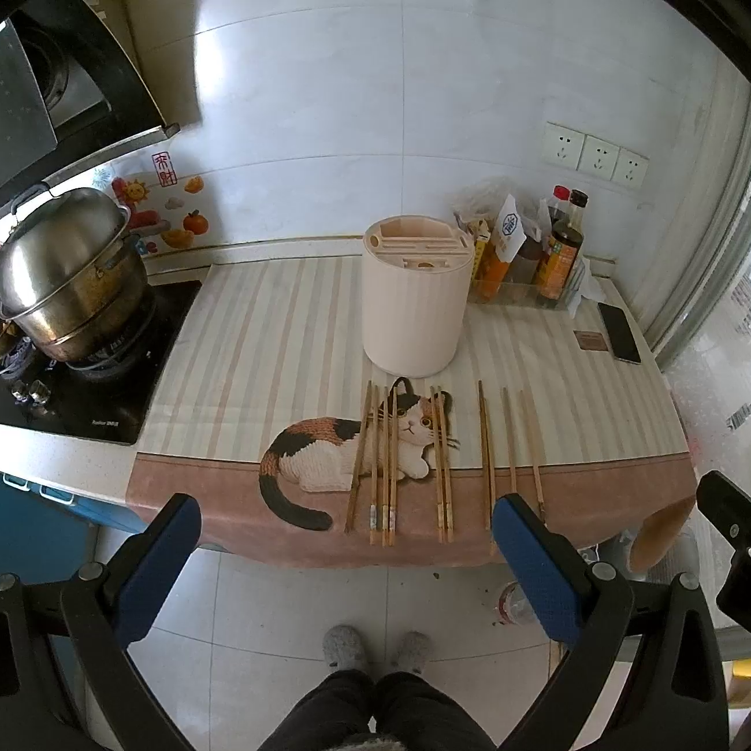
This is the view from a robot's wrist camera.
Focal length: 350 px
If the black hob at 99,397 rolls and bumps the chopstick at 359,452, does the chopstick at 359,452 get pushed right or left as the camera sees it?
right

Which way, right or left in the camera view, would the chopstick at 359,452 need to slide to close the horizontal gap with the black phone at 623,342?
right

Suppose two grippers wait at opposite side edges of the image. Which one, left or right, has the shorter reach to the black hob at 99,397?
left

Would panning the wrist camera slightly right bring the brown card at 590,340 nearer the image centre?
yes

